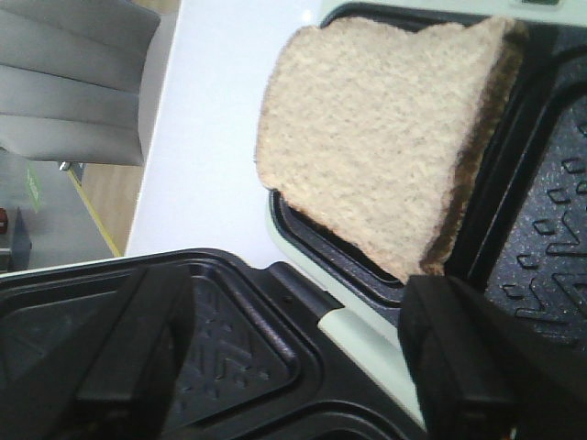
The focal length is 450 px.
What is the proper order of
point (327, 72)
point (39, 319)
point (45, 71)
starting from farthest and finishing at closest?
point (45, 71) > point (327, 72) > point (39, 319)

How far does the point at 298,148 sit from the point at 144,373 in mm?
178

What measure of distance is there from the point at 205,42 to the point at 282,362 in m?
0.375

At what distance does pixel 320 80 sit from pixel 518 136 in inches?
3.93

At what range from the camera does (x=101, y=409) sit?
0.069 metres

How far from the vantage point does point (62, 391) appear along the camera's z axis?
0.068 metres

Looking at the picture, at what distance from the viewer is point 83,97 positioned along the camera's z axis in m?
1.286

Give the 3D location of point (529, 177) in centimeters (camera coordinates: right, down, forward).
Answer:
(8.9, -0.8, 17.1)

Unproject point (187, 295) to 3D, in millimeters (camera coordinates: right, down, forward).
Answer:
(-25, 22, 104)

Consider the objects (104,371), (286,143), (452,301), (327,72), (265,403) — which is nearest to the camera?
(104,371)

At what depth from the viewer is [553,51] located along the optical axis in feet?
0.534

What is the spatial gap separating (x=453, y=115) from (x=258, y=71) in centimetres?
26.1

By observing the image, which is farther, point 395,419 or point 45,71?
point 45,71

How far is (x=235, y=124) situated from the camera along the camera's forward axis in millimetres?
424

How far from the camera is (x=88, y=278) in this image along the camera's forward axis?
22.9 cm

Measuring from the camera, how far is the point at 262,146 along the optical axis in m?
0.266

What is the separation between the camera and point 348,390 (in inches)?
7.45

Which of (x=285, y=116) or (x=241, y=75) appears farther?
(x=241, y=75)

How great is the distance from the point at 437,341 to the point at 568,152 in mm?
112

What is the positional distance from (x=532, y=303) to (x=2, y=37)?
4.531ft

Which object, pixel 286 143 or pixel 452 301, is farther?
pixel 286 143

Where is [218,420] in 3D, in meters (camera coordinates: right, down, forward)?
(-0.028, 0.082, 0.168)

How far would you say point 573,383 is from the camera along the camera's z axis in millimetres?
66
